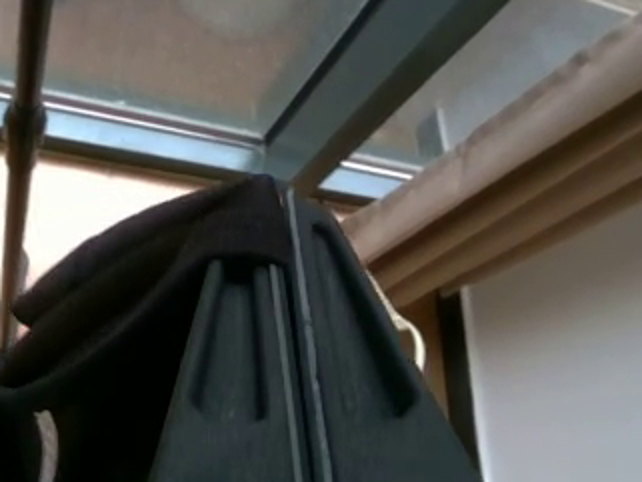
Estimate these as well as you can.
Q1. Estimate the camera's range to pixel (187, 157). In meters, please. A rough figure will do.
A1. 1.38 m.

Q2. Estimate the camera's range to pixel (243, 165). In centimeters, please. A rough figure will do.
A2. 144 cm.

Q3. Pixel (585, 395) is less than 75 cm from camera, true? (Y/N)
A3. N.

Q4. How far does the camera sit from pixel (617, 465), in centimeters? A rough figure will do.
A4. 107 cm.

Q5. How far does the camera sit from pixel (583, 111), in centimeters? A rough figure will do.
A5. 93 cm.

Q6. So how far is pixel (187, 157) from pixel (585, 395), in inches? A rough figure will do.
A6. 34 in.

